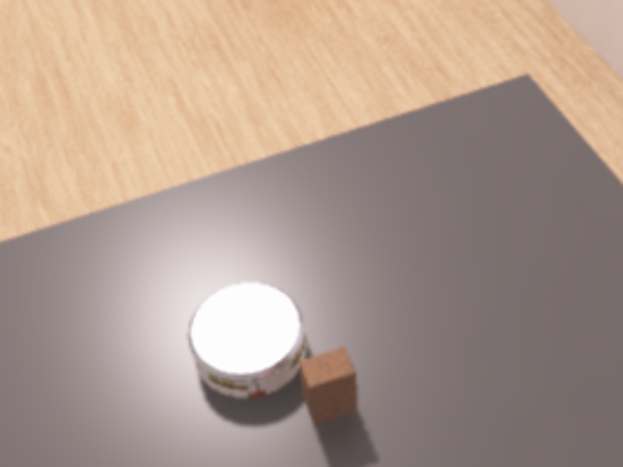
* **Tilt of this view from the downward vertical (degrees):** 40 deg
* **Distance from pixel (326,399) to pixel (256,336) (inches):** 2.9 in
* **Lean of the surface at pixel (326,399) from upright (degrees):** 0 deg
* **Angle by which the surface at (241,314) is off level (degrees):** 0 deg
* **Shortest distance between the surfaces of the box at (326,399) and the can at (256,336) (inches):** 0.7 in
